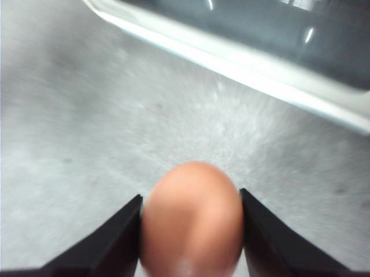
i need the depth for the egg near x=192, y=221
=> approx. 0.093 m
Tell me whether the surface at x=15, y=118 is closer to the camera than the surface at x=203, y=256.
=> no
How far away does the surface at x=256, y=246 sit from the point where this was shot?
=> approx. 0.089 m
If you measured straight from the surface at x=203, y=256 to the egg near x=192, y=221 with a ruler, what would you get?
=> approx. 0.012 m
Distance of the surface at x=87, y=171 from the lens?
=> approx. 0.291 m
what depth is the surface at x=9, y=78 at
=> approx. 0.340 m
